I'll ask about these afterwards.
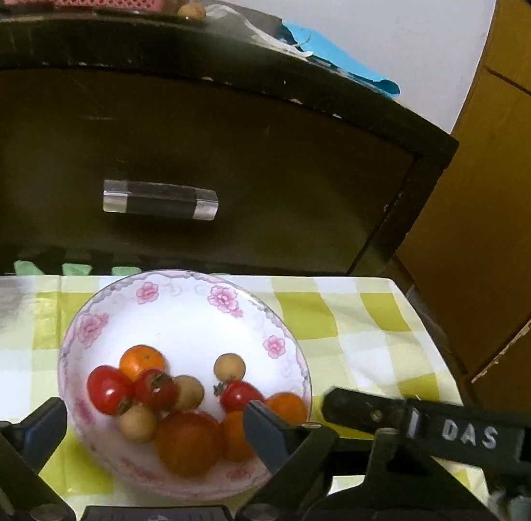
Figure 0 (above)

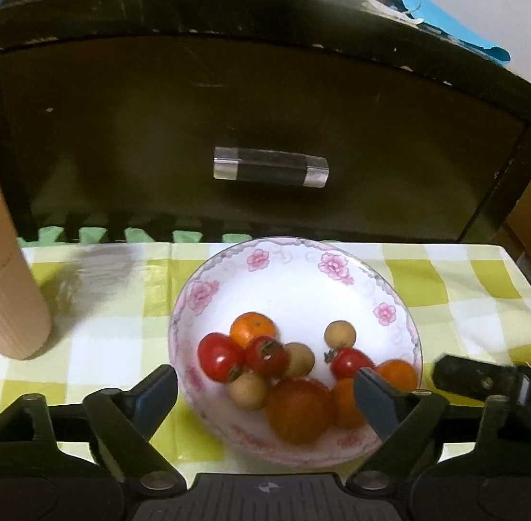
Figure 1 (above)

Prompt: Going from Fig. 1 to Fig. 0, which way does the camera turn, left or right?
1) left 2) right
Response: 2)

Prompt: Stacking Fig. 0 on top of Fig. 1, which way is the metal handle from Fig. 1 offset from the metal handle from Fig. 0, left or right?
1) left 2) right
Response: 2)

